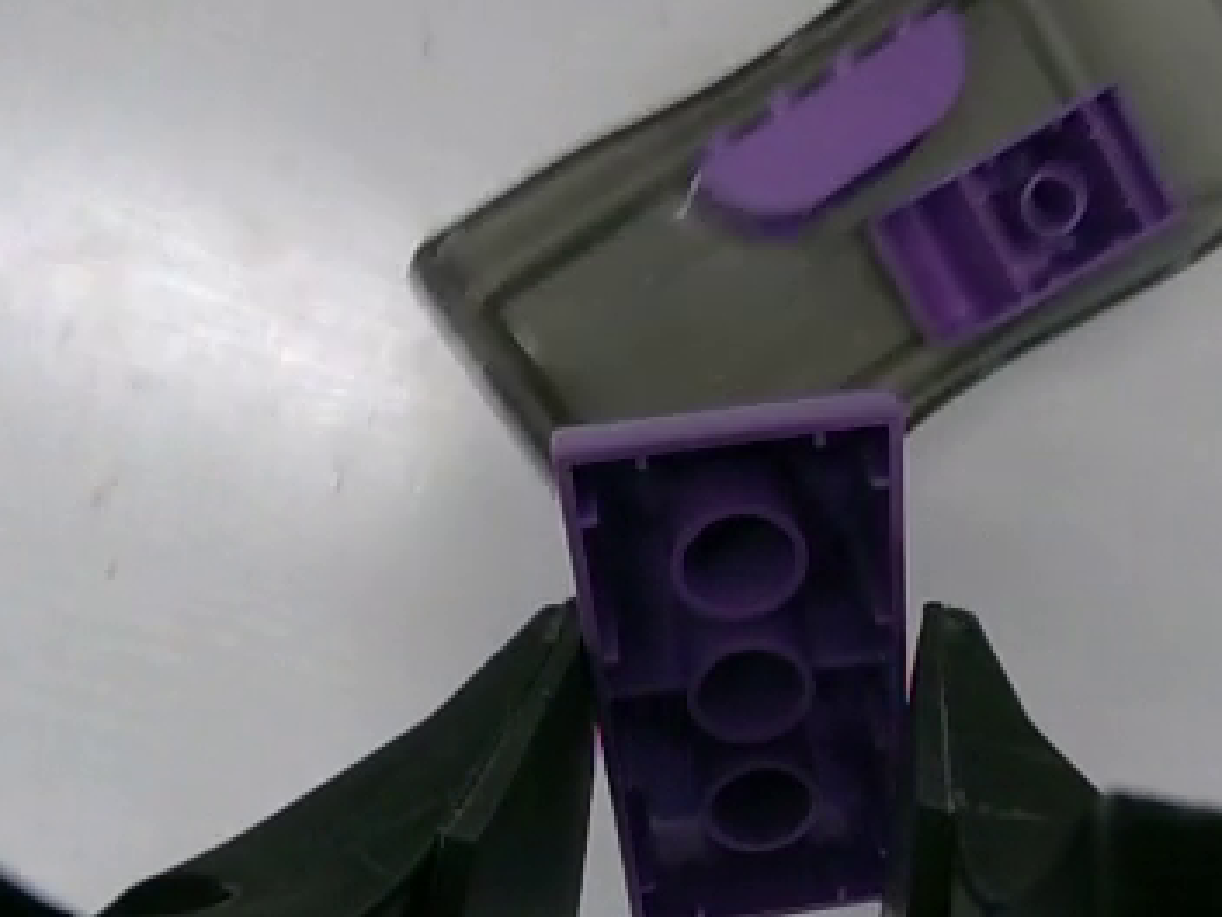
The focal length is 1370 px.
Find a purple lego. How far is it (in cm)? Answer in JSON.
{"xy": [737, 536], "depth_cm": 13.9}
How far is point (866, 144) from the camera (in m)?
0.275
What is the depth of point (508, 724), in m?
0.113
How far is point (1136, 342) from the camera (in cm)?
32.6
